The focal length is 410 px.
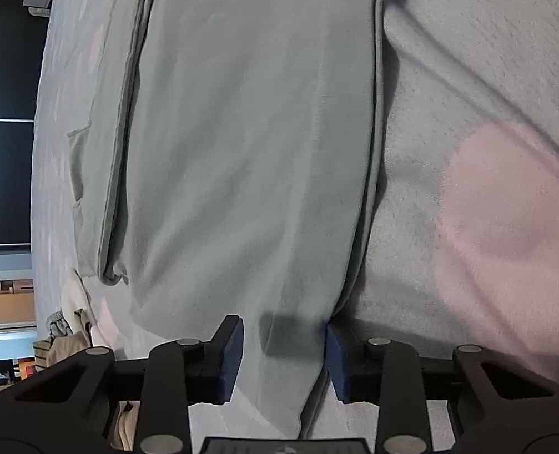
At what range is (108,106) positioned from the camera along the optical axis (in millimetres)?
344

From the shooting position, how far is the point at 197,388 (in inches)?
3.79

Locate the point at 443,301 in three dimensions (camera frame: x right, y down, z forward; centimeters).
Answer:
(4.5, 2.0, 10.7)

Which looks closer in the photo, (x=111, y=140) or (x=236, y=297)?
(x=236, y=297)

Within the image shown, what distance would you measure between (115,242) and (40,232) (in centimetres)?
89.5

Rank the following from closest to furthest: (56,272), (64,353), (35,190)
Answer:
1. (64,353)
2. (56,272)
3. (35,190)

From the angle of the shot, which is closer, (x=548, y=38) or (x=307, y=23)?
(x=548, y=38)

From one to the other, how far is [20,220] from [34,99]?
75.3cm

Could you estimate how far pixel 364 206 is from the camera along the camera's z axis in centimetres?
12.8

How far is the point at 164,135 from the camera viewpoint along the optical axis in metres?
0.23

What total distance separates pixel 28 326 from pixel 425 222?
4079 millimetres

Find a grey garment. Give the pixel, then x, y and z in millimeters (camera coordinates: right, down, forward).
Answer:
(249,122), at (-13, -45, 174)

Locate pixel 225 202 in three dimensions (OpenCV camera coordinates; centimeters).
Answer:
(-2.4, -1.1, 18.7)

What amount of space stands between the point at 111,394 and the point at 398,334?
8.4 cm

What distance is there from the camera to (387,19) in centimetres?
11.8

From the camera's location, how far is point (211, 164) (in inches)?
7.69

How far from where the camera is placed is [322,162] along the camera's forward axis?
0.458 ft

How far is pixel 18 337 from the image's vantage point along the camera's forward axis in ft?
10.35
